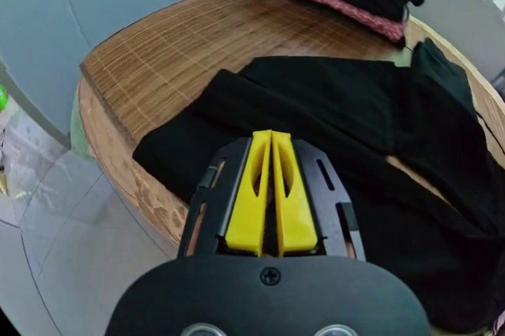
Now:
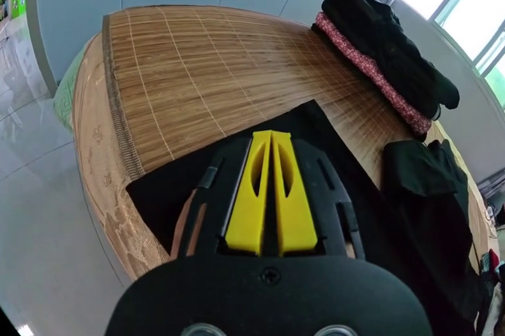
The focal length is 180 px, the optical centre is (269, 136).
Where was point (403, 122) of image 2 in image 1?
[376, 34]
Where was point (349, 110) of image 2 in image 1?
[306, 41]
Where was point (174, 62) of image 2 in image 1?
[142, 68]
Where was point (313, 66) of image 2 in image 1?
[263, 17]
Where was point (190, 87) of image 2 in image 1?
[158, 79]
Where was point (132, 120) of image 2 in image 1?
[126, 118]
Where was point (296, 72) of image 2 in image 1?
[245, 29]
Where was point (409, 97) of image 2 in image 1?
[371, 8]
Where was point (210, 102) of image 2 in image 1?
[175, 82]
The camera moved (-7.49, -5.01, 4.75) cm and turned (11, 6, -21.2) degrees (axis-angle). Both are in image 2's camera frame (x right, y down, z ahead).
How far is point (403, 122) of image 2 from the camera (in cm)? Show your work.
Match in image 1: (376, 34)
Lens distortion: too large to triangulate
Depth ~ 52.1 cm
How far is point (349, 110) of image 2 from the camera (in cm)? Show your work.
Match in image 1: (306, 41)
Lens distortion: too large to triangulate
Depth ~ 38.2 cm
